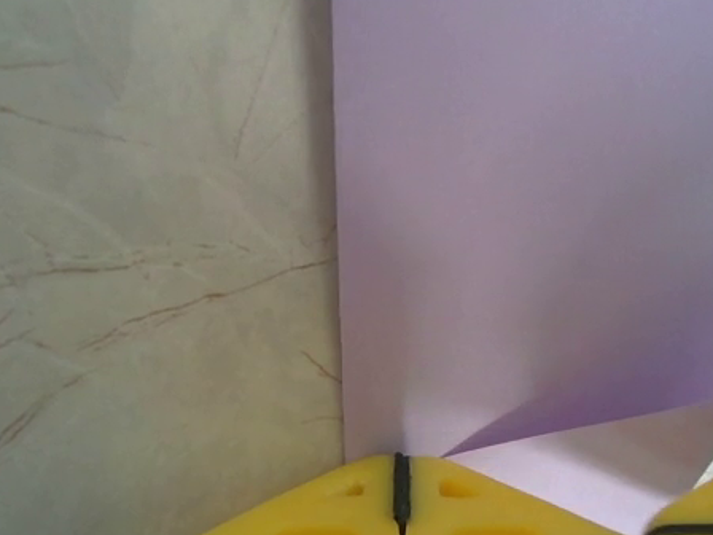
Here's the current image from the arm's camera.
Operator: how far ahead of the gripper tips is the paper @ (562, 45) along its axis
(Unit: cm)
Robot: Roughly 2.2 centimetres
Operator: how much up/down does the arm need to go, in the end effector's frame, to face the paper straight on
(Unit: cm)
Robot: 6.1 centimetres up
Operator: For the paper, what's the left/right correction for the gripper? (Unit: cm)
Robot: 2.2 centimetres to the right
